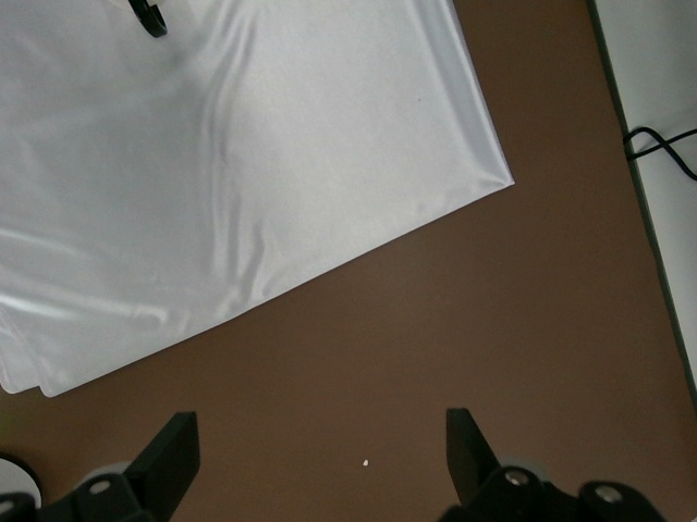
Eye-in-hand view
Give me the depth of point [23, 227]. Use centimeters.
50.3 cm.
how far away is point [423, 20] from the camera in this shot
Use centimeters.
50.7 cm.
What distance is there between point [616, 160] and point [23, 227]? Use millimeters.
779 mm.
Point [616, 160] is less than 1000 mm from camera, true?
Yes.
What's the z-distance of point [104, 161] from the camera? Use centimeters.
49.8 cm.
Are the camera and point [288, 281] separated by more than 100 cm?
No.
